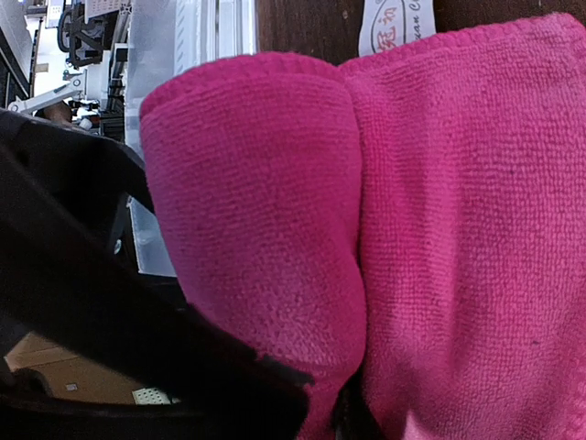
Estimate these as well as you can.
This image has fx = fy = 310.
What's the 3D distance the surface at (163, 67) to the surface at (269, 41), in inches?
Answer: 7.5 inches
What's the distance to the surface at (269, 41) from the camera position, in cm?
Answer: 12.0 centimeters
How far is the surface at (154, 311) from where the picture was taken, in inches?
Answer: 1.4 inches
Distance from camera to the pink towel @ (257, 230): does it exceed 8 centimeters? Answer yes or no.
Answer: No
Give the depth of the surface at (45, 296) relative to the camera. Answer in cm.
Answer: 2.5 centimeters
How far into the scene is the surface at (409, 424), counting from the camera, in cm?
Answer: 6.3 centimeters
